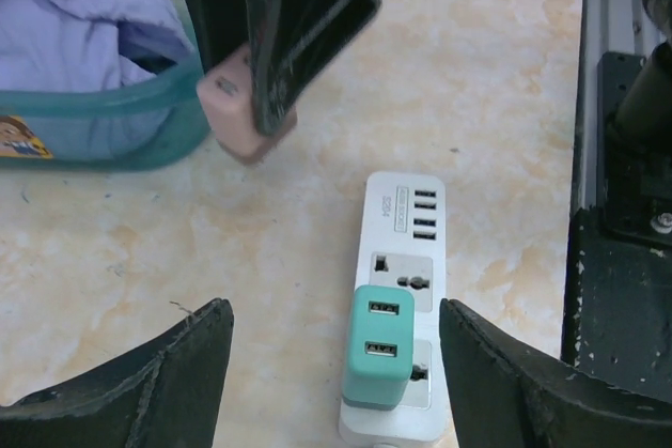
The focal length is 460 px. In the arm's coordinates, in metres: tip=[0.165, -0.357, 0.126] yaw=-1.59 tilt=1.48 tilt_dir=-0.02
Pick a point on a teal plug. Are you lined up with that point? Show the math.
Teal plug: at (378, 345)
Spot straight below the gripper: (337, 365)
Error right in the image ~ 0.017 m
Error up in the image ~ 0.004 m
Image right, in the arm's axes = (cos(yaw), sin(yaw)) = (cos(-1.59), sin(-1.59)) = (-0.019, -1.000)
Image up, in the arm's axes = (-sin(yaw), cos(yaw)) = (1.000, -0.019)
Move = error right * image right + error up * image up = 0.017 * (-0.019, -1.000) + 0.004 * (1.000, -0.019) = (0.004, -0.017) m
Target = tip + move = (0.165, -0.357) + (0.004, -0.017) = (0.169, -0.374) m
Length of the move = sqrt(0.004**2 + (-0.017)**2) = 0.017 m
Lined up (within 0.02 m)? 0.017 < 0.02, so yes
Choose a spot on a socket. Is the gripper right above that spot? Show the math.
Socket: at (405, 235)
Spot straight below the gripper: (337, 365)
Error right in the image ~ 0.038 m
Error up in the image ~ 0.090 m
Image right, in the arm's axes = (cos(yaw), sin(yaw)) = (cos(-1.59), sin(-1.59)) = (-0.019, -1.000)
Image up, in the arm's axes = (-sin(yaw), cos(yaw)) = (1.000, -0.019)
Move = error right * image right + error up * image up = 0.038 * (-0.019, -1.000) + 0.090 * (1.000, -0.019) = (0.089, -0.040) m
Target = tip + move = (0.165, -0.357) + (0.089, -0.040) = (0.254, -0.397) m
Length of the move = sqrt(0.089**2 + (-0.040)**2) = 0.098 m
Lined up (within 0.02 m)? 0.098 >= 0.02, so no
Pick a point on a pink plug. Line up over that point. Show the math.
Pink plug: at (232, 107)
Spot straight below the gripper: (337, 365)
Error right in the image ~ -0.045 m
Error up in the image ~ 0.099 m
Image right, in the arm's axes = (cos(yaw), sin(yaw)) = (cos(-1.59), sin(-1.59)) = (-0.019, -1.000)
Image up, in the arm's axes = (-sin(yaw), cos(yaw)) = (1.000, -0.019)
Move = error right * image right + error up * image up = -0.045 * (-0.019, -1.000) + 0.099 * (1.000, -0.019) = (0.100, 0.043) m
Target = tip + move = (0.165, -0.357) + (0.100, 0.043) = (0.265, -0.314) m
Length of the move = sqrt(0.100**2 + 0.043**2) = 0.109 m
Lined up before the move (within 0.02 m)? 0.109 >= 0.02, so no
